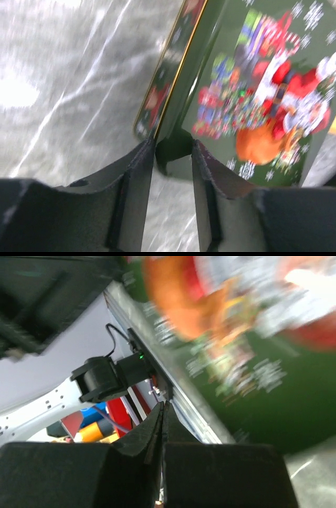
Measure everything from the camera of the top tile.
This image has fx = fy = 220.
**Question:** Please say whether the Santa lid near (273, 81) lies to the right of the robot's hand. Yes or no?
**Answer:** yes

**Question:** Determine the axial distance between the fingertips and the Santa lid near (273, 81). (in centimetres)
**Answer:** 4.7

